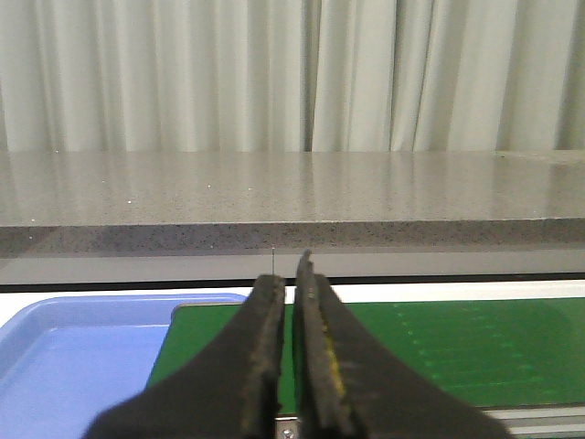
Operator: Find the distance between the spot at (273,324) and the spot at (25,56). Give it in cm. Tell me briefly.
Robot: About 129.0 cm, straight-line.
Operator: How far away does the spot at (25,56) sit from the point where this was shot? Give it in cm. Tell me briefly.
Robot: Around 112.9 cm.
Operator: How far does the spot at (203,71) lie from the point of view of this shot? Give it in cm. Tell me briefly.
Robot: About 115.6 cm.
